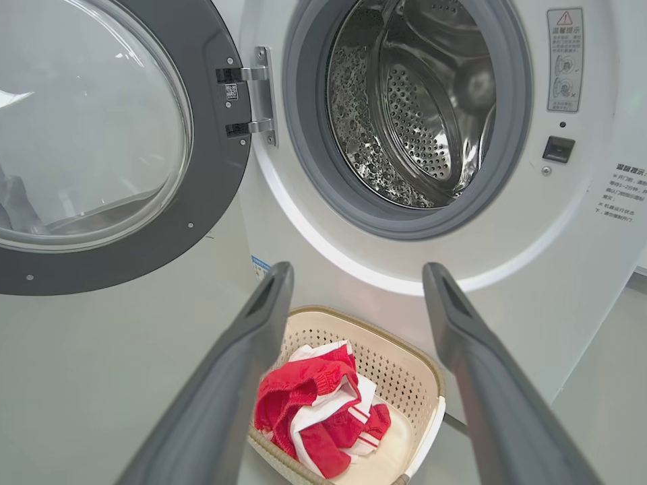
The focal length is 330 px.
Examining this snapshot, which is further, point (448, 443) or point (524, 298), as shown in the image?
point (448, 443)

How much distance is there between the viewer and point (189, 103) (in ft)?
1.368

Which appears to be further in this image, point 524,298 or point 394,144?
point 394,144

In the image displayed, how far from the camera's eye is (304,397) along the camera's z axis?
1.411 feet

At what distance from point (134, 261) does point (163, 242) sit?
0.045m

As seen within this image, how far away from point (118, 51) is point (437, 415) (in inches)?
20.49

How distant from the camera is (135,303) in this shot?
30.80 inches

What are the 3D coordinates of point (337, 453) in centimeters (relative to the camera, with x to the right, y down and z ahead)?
(1.9, 28.8, 44.9)

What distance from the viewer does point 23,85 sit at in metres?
0.314

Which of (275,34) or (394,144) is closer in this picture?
(275,34)

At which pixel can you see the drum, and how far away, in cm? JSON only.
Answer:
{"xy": [413, 114], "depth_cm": 71.0}

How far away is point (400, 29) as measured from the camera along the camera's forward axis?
0.638 metres

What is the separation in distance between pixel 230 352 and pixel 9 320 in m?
0.978

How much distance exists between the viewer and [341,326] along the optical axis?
0.549m

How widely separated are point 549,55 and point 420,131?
18.70 inches

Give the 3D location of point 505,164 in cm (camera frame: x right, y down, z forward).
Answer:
(17.6, -7.6, 30.9)

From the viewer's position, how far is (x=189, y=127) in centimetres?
42.6

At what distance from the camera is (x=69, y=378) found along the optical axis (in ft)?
2.045
